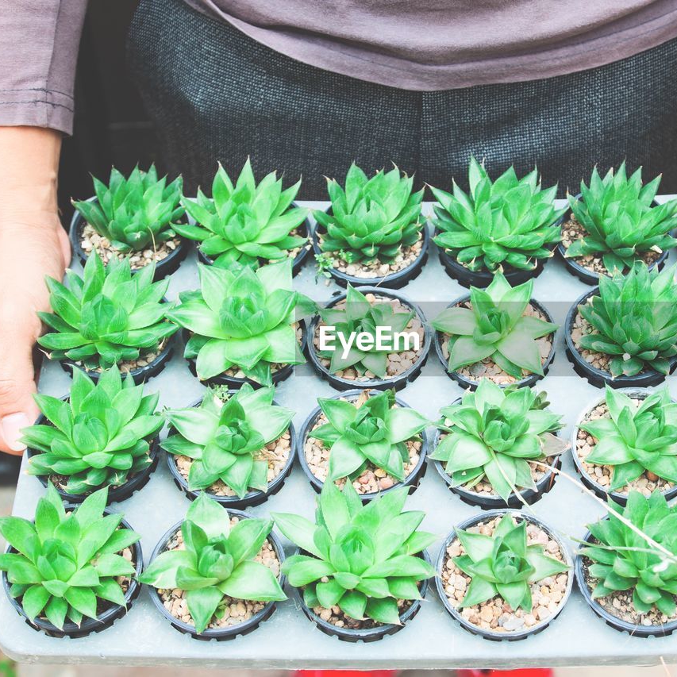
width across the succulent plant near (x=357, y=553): 8.2 cm
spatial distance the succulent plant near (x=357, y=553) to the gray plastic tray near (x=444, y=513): 8.1 cm
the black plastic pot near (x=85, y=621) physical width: 6.2 cm
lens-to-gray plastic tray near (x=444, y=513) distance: 76.2 cm
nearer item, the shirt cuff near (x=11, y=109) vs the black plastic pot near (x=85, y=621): the black plastic pot
